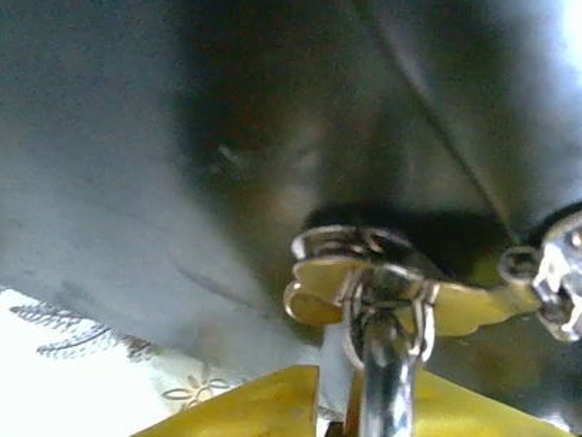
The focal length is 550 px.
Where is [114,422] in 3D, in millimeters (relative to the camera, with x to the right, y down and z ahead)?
(-31, 36, 102)

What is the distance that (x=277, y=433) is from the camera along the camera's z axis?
0.236 feet

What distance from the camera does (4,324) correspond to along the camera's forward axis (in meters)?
0.088

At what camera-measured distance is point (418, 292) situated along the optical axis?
7.0cm

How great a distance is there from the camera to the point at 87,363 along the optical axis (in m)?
0.099

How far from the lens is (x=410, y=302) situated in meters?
0.071

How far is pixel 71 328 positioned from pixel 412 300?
2.33 inches

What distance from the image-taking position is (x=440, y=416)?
0.072 metres

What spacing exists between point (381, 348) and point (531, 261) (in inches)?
0.83

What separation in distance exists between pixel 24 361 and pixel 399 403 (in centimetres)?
6.1

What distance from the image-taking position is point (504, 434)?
6.7 cm

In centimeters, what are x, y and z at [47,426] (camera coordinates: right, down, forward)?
(-3.8, 3.3, 9.2)

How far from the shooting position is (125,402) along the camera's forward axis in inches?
4.12

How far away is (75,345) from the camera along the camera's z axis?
0.098 meters

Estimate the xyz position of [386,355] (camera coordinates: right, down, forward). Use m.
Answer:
(0.011, 0.015, 0.063)
